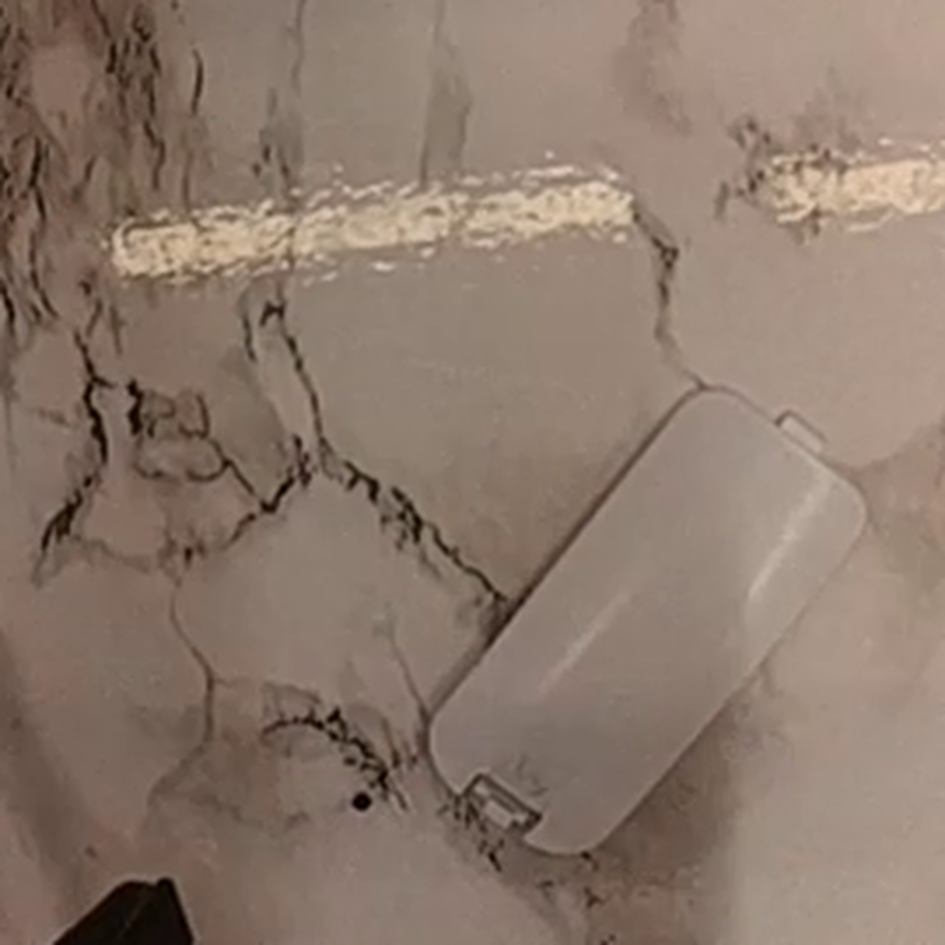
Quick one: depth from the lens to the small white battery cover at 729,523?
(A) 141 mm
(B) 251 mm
(A)
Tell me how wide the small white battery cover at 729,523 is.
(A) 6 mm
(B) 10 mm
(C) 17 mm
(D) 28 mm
(D)
